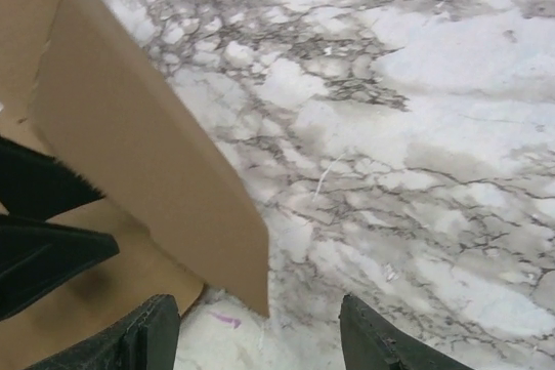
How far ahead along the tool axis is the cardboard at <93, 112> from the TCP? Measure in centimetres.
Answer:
4.3
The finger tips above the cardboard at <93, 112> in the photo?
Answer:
no
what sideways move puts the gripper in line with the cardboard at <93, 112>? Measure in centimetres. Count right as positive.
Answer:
-5.2
